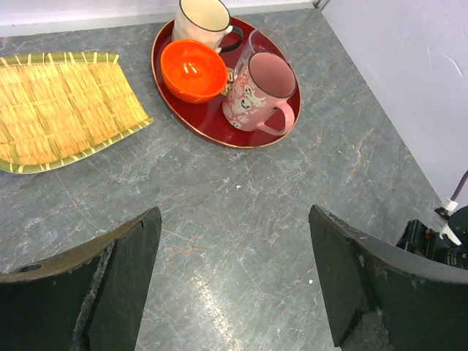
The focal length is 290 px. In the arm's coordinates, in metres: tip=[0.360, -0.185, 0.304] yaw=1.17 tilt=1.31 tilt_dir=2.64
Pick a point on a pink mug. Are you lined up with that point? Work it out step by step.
Pink mug: pixel (259, 91)
Spot straight below the gripper: (158, 268)
Error right in the picture ≈ 0.104 m
Error up in the picture ≈ 0.244 m
Picture right, in the arm's axes = (cos(yaw), sin(yaw)) = (cos(1.17), sin(1.17)) = (0.390, 0.921)
Picture up, in the arm's axes = (-sin(yaw), cos(yaw)) = (-0.921, 0.390)
Move = error right × picture right + error up × picture up = 0.104 × (0.390, 0.921) + 0.244 × (-0.921, 0.390) = (-0.184, 0.191) m
Goal = tip + move = (0.360, -0.185) + (-0.184, 0.191) = (0.176, 0.006) m
Distance to move = √((-0.184)² + 0.191²) = 0.265 m
Lined up (within 0.02 m)? 0.265 ≥ 0.02, so no
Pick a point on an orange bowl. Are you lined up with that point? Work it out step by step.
Orange bowl: pixel (194, 69)
Spot straight below the gripper: (158, 268)
Error right in the picture ≈ 0.018 m
Error up in the picture ≈ 0.322 m
Picture right, in the arm's axes = (cos(yaw), sin(yaw)) = (cos(1.17), sin(1.17)) = (0.390, 0.921)
Picture up, in the arm's axes = (-sin(yaw), cos(yaw)) = (-0.921, 0.390)
Move = error right × picture right + error up × picture up = 0.018 × (0.390, 0.921) + 0.322 × (-0.921, 0.390) = (-0.290, 0.142) m
Goal = tip + move = (0.360, -0.185) + (-0.290, 0.142) = (0.070, -0.043) m
Distance to move = √((-0.290)² + 0.142²) = 0.323 m
Lined up (within 0.02 m)? 0.323 ≥ 0.02, so no
